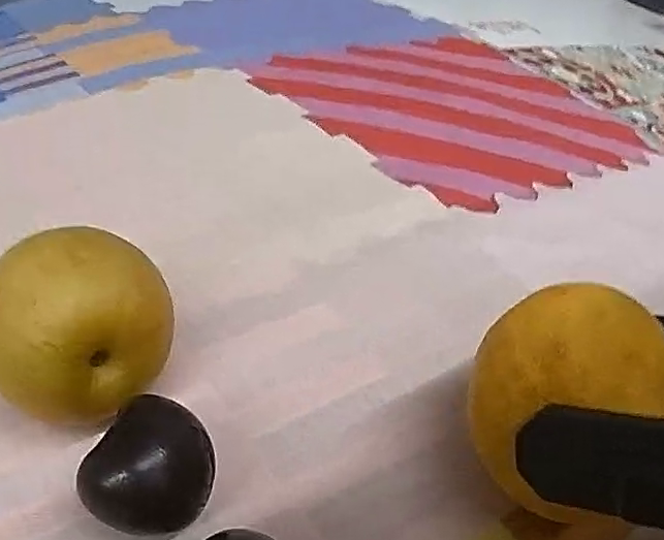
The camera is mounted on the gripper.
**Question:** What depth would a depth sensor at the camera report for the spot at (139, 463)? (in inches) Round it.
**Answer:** 4

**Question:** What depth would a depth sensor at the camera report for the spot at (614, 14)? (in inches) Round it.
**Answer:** 27

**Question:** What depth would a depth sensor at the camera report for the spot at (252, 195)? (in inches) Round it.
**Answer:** 9

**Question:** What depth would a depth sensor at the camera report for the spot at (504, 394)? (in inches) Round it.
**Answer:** 5

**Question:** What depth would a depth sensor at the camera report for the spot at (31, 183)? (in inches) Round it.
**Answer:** 9

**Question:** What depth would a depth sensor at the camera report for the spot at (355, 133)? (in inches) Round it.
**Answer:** 11

